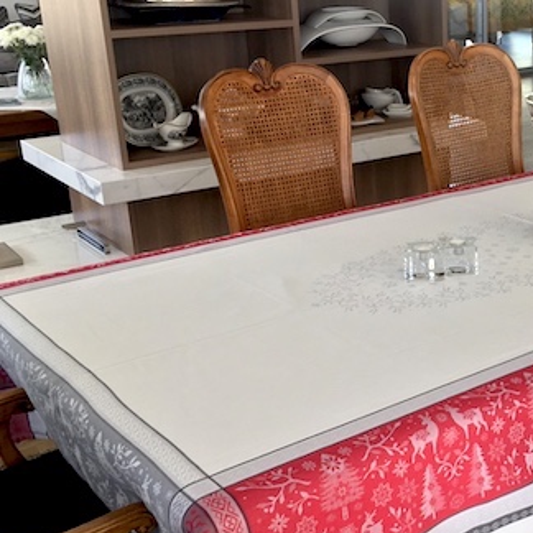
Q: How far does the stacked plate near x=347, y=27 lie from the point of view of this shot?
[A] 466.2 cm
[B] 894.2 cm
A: A
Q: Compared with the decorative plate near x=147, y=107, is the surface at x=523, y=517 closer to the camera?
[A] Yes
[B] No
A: A
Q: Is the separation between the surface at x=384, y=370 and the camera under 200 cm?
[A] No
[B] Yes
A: A
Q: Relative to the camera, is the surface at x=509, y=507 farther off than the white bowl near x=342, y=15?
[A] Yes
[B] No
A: B
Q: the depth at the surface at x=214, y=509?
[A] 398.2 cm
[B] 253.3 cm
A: B
